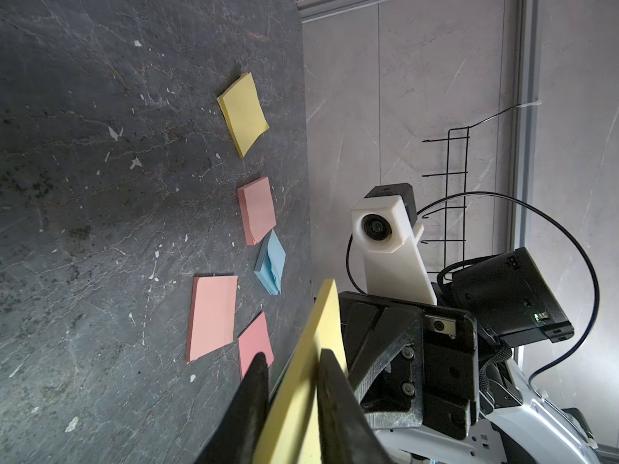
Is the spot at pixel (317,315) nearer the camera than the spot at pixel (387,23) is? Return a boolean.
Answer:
True
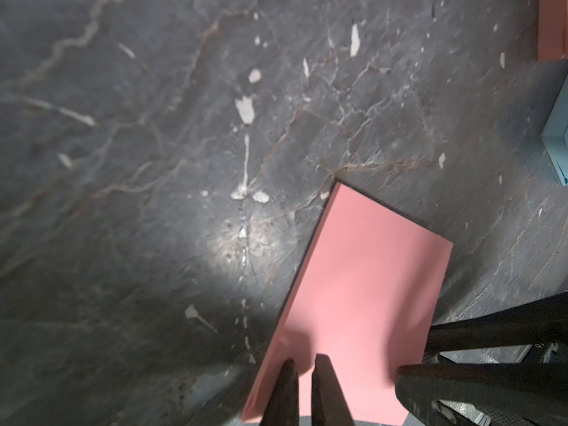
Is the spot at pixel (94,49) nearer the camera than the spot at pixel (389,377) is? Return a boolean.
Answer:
True
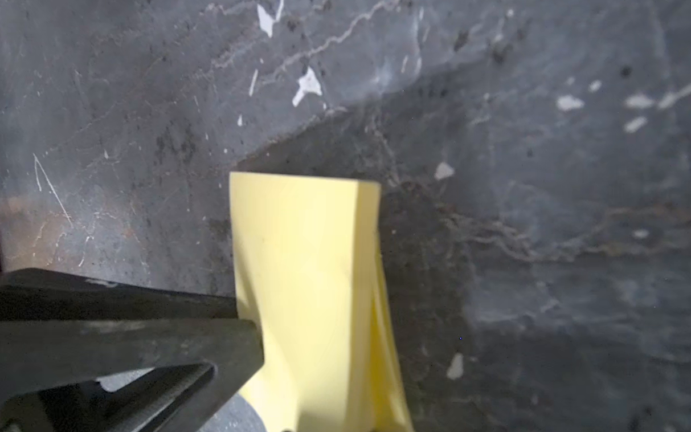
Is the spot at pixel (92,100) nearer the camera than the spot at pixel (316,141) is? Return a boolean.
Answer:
False
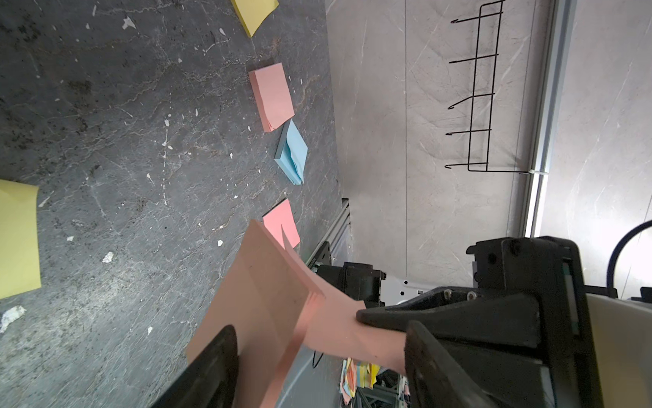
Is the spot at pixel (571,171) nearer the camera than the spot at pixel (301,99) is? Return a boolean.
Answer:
False
